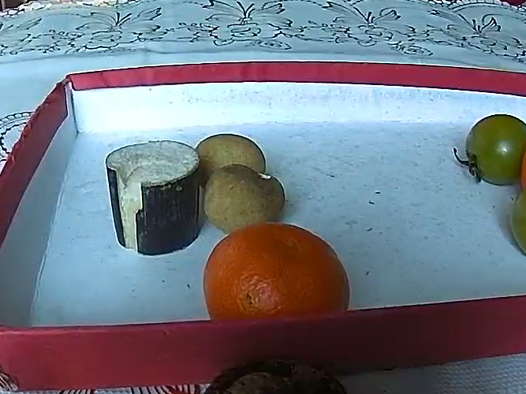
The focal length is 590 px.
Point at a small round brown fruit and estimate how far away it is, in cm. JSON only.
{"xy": [242, 198], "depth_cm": 21.7}
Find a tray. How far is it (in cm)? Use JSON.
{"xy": [49, 305], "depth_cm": 20.1}
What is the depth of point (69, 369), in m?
0.158
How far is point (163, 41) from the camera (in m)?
0.455
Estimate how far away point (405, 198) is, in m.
0.247
